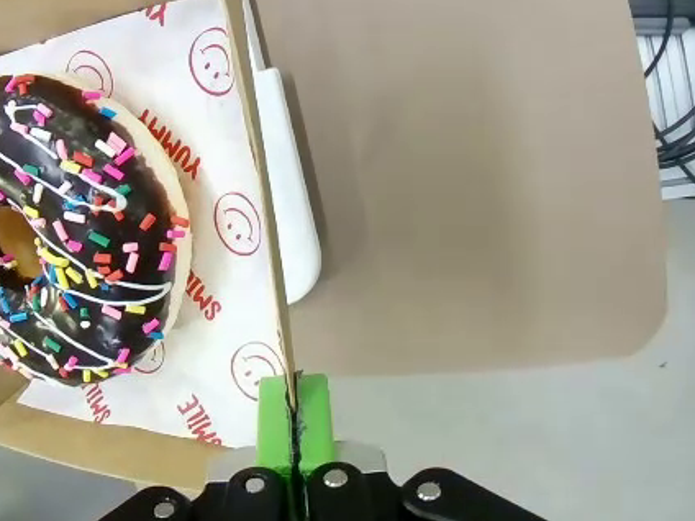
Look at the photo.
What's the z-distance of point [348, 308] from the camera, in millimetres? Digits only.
477
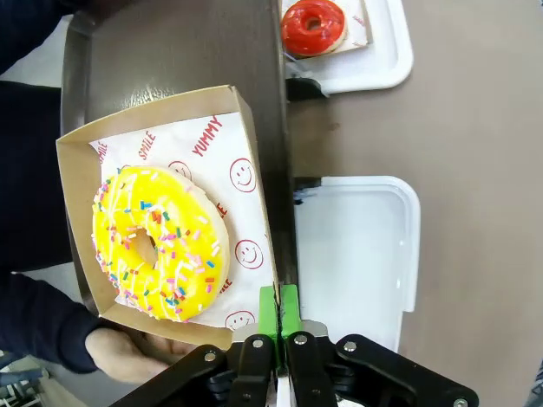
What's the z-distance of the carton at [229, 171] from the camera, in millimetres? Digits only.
166
